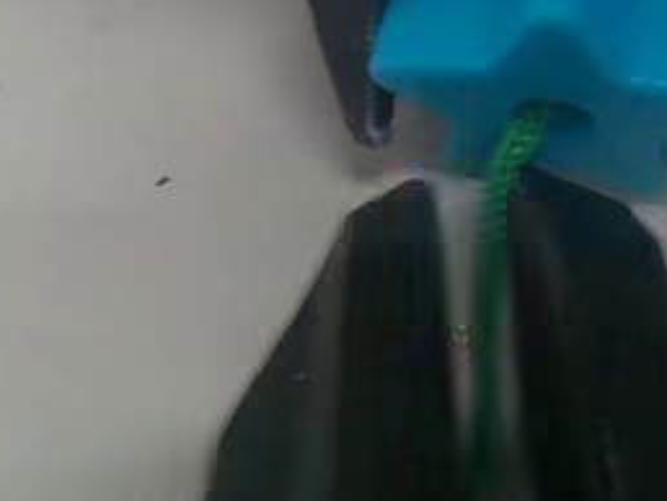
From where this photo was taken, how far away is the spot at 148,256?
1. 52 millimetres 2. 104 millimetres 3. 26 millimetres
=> 2
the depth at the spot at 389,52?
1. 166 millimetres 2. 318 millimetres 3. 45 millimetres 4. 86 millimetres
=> 4
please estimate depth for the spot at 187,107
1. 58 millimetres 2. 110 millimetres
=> 2
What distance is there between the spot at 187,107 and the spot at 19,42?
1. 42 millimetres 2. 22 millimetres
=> 2
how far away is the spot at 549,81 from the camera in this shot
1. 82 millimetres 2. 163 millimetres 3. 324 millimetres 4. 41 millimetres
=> 1
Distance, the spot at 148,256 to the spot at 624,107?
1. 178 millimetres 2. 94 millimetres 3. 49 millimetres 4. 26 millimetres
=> 3
